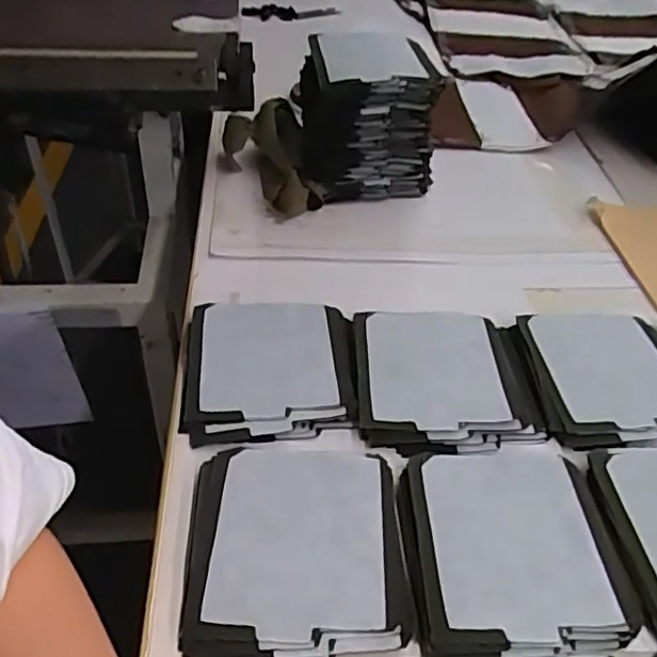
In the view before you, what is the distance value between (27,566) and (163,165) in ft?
1.950

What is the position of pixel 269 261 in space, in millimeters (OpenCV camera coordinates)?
(-59, -66, 649)

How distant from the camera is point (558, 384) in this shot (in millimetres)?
530

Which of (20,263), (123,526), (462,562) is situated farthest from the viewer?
(123,526)

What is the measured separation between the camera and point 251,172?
2.540ft

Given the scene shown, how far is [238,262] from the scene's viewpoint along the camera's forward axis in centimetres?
64.7

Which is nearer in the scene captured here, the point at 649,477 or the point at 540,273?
the point at 649,477

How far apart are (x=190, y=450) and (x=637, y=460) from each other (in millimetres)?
332

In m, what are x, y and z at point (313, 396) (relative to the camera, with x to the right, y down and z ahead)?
(-0.012, 0.052, 0.507)

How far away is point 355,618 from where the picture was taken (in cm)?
38.6

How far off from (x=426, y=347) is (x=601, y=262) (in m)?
0.262

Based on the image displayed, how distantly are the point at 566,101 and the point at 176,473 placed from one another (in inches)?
36.22

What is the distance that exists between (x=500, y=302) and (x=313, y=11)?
0.830 m

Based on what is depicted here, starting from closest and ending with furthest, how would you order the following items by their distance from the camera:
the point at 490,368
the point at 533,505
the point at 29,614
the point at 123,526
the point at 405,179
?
1. the point at 29,614
2. the point at 533,505
3. the point at 490,368
4. the point at 405,179
5. the point at 123,526

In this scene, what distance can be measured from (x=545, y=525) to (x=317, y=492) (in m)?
0.156

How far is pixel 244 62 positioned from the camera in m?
0.705

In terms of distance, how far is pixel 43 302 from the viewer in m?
0.755

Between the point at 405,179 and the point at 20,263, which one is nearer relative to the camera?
the point at 405,179

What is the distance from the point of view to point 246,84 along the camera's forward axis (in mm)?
718

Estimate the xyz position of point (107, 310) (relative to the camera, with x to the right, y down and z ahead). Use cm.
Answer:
(-26.1, -2.1, 77.2)

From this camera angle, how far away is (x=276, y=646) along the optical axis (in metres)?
0.373

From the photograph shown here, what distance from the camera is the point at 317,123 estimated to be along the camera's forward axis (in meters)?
0.728

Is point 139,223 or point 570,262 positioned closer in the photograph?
point 570,262
